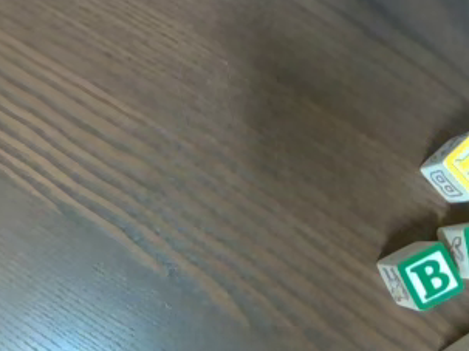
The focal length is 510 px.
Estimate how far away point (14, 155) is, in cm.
31.7
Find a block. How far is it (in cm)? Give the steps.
Location: (420, 276)
Edges: (407, 248), (435, 305)
Size in the image = √((435 - 407)² + (305 - 248)²) = 64 px
Actual size ≈ 3.5 cm
Depth = focal length · actual size / size in the image = 510 · 3.5 / 64 = 27.9 cm
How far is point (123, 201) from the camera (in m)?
0.315
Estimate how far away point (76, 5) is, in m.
0.323
